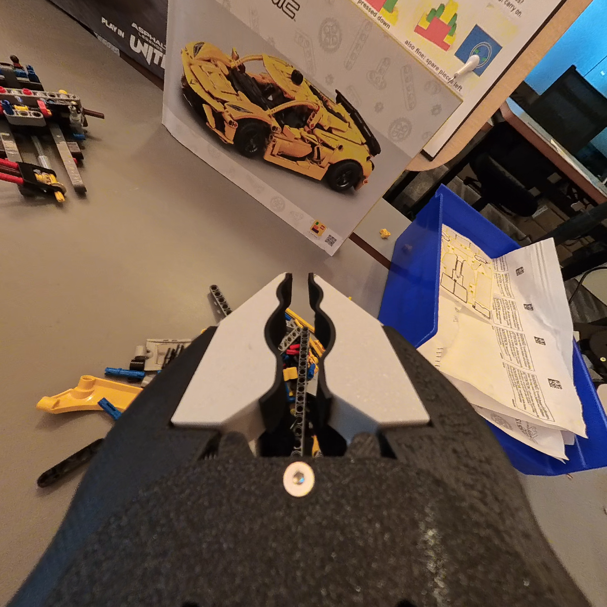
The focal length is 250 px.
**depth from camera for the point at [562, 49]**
Roughly 232.3 centimetres.

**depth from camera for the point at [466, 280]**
Roughly 34.0 centimetres.

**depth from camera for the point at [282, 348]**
Roughly 22.1 centimetres.

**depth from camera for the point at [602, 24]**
Roughly 215.7 centimetres.

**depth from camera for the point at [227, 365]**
Roughly 7.9 centimetres.

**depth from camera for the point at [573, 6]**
Roughly 20.7 centimetres.

